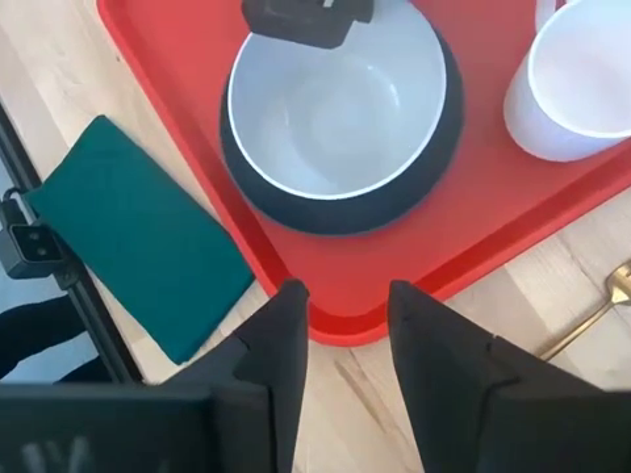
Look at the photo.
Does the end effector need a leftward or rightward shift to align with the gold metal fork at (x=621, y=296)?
Right

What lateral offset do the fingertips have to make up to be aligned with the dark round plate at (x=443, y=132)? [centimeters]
Right by 9.2 cm

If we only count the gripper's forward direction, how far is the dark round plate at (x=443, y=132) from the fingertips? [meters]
~0.223 m

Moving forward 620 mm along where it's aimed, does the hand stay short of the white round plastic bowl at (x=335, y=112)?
No

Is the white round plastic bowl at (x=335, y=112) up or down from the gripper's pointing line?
Up

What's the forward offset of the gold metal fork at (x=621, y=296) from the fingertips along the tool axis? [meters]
~0.183 m

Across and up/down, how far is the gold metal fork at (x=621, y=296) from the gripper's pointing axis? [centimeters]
Right by 22.7 cm / down by 9.7 cm

